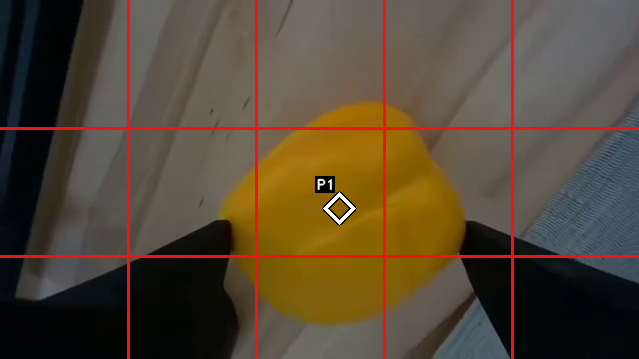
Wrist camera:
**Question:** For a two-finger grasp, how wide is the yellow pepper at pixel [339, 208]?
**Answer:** The yellow pepper at pixel [339, 208] is approximately 73 mm in width.

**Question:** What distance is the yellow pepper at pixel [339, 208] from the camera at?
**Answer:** By my estimate, the yellow pepper at pixel [339, 208] is 96 mm from the camera.

